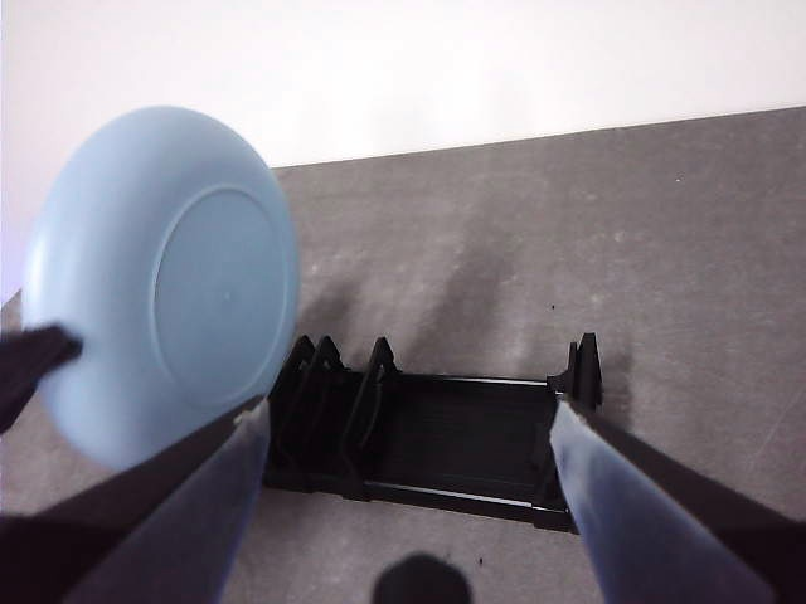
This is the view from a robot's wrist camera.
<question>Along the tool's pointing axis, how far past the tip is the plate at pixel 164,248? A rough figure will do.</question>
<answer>about 0.18 m</answer>
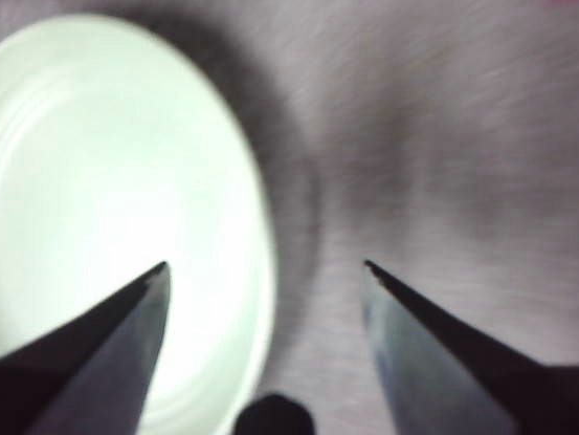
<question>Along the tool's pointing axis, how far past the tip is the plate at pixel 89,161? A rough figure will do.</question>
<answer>about 0.11 m</answer>
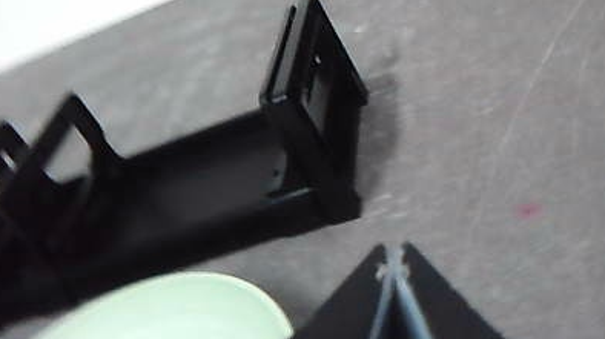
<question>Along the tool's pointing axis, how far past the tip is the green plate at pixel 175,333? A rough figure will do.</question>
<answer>about 0.16 m</answer>
